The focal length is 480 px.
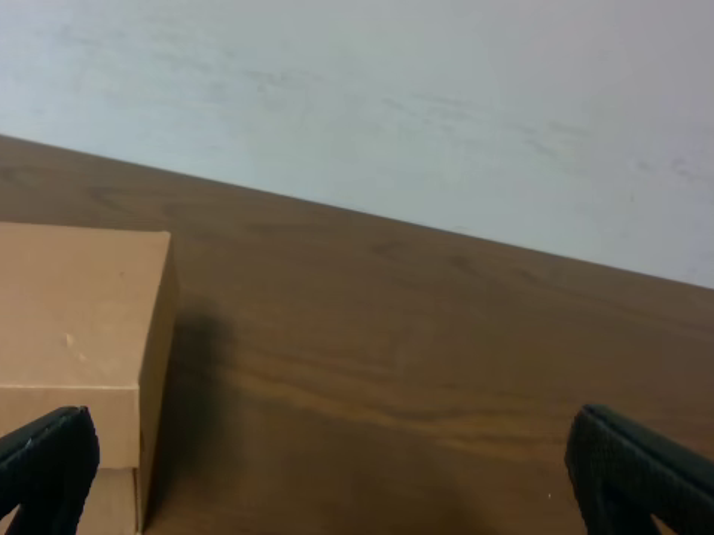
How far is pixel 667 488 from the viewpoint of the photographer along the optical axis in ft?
0.232

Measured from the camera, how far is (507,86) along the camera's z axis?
21.55 inches

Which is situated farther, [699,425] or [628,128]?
[628,128]

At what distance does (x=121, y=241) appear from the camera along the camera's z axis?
10.60 inches

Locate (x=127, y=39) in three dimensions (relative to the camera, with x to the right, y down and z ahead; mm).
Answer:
(-260, -259, 525)

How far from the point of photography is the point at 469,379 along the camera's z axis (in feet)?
1.271

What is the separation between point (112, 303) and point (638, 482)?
0.694 ft

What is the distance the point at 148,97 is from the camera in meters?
0.557

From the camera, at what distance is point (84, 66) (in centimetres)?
54.3

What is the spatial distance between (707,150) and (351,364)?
48.7 centimetres

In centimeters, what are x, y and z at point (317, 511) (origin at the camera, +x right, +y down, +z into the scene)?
(-2.2, 13.4, 26.4)

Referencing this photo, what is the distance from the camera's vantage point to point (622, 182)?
0.588m

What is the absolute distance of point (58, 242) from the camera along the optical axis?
0.255 meters

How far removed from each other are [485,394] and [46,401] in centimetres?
29.9

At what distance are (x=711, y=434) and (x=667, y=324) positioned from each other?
168 mm

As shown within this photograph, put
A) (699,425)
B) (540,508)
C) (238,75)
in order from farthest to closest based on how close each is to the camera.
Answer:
(238,75), (699,425), (540,508)

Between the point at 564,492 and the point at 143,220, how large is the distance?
44.5 centimetres

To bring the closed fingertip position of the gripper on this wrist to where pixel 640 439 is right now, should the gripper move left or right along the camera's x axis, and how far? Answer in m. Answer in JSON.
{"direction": "right", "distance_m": 0.051}

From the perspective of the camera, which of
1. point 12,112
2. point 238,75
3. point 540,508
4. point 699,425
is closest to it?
point 540,508

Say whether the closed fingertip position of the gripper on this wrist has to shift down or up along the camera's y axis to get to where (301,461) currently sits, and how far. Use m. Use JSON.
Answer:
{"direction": "down", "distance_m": 0.083}

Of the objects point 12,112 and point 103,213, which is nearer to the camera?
point 103,213

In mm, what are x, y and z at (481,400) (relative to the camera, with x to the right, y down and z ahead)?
(93, 100, 370)

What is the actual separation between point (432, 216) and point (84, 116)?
45.5 cm

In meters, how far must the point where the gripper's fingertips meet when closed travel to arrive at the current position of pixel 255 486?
0.202

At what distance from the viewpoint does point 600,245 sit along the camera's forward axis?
628mm

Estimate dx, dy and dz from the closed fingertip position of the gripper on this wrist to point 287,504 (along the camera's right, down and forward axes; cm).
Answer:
(-3.2, 9.6, 16.8)

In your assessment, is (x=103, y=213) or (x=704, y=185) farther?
(x=704, y=185)
